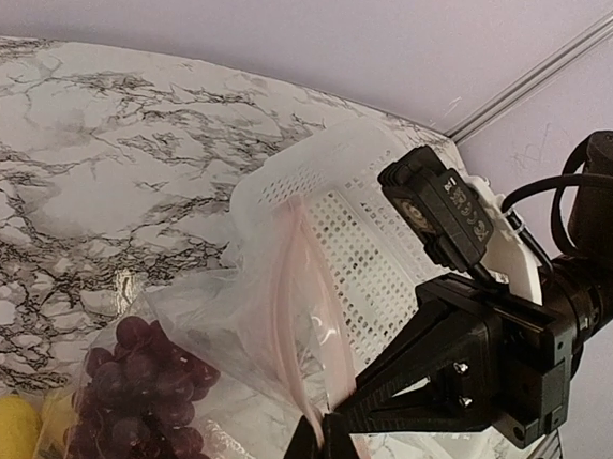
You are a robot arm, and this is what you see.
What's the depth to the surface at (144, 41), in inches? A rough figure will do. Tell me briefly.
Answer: The surface at (144, 41) is at a depth of 16 in.
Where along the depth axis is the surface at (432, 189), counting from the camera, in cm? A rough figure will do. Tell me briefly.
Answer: The depth of the surface at (432, 189) is 13 cm.
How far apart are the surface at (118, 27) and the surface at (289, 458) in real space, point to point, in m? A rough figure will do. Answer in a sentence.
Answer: The actual distance between the surface at (118, 27) and the surface at (289, 458) is close to 0.50 m.
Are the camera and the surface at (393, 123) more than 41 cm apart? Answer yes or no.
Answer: yes
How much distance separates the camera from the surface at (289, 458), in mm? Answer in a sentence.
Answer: The range from the camera to the surface at (289, 458) is 67 mm.
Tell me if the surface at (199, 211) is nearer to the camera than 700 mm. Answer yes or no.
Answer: yes
